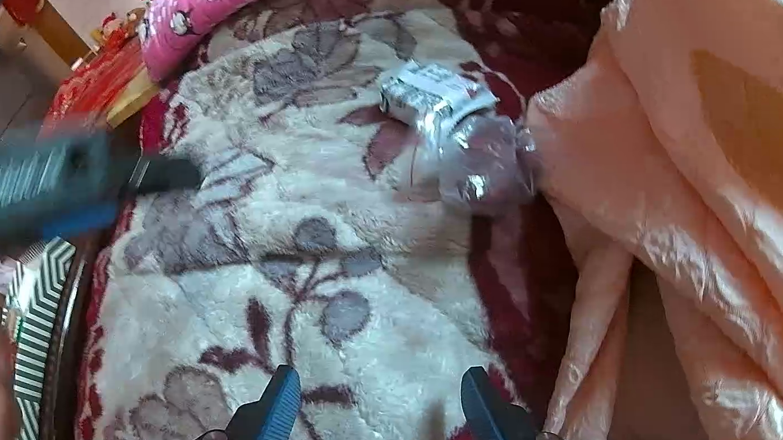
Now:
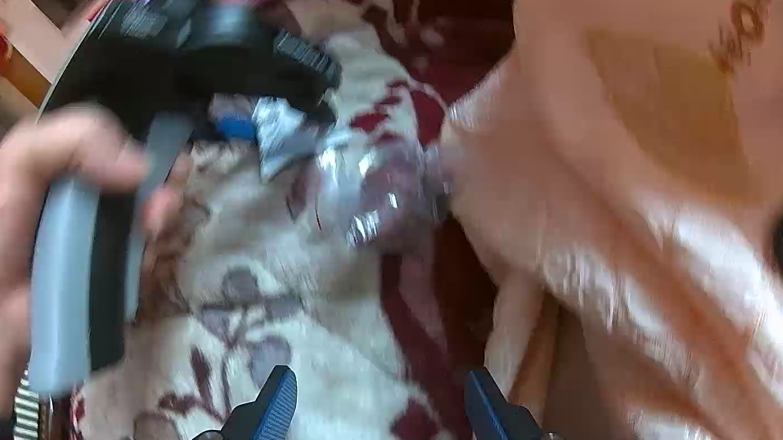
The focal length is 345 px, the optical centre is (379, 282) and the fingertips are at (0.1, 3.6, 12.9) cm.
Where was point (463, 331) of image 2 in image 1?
[541, 303]
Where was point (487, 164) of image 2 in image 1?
[580, 149]
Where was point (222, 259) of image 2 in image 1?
[294, 209]
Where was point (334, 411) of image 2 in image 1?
[414, 374]
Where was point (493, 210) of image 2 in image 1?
[590, 190]
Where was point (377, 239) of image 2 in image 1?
[472, 203]
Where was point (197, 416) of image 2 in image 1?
[249, 373]
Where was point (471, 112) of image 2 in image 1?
[560, 101]
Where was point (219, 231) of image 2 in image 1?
[287, 180]
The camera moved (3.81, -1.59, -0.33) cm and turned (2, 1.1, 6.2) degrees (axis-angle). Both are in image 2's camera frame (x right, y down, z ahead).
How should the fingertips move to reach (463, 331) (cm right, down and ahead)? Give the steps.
Same point in image 1: (541, 303)
Lens distortion: too large to triangulate
Depth by eye ≈ 15.7 cm
Right of the camera ≈ 4.0 cm
Down from the camera ≈ 2.3 cm
From the fingertips = (right, down, depth) − fingertips = (4.0, 2.3, 15.7) − (0.1, 3.6, 12.9) = (3.9, -1.3, 2.8) cm
Between the fingers? no
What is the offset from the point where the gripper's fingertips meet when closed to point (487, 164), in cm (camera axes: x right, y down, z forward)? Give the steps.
Same point in image 1: (580, 149)
Lens distortion: too large to triangulate
Depth by eye ≈ 12.9 cm
Right of the camera ≈ 4.4 cm
Down from the camera ≈ -4.8 cm
From the fingertips = (right, down, depth) − fingertips = (4.4, -4.8, 12.9) − (0.1, 3.6, 12.9) = (4.3, -8.4, 0.0) cm
Between the fingers? no
